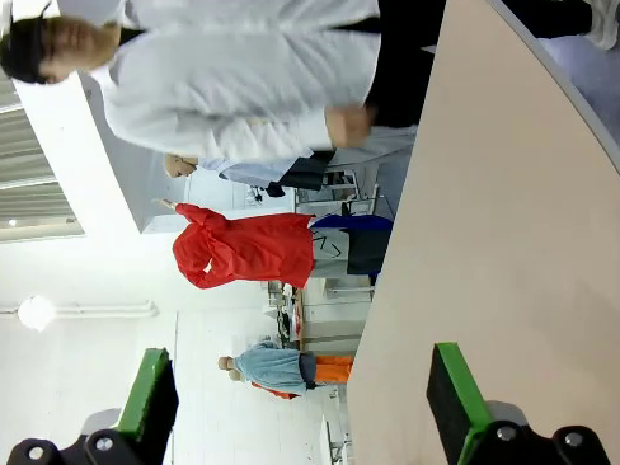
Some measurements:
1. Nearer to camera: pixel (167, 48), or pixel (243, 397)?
pixel (167, 48)
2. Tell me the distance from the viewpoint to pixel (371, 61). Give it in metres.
0.9
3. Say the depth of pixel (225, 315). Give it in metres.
5.4
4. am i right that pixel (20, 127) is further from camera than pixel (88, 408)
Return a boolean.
False
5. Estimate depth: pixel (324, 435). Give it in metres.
4.4
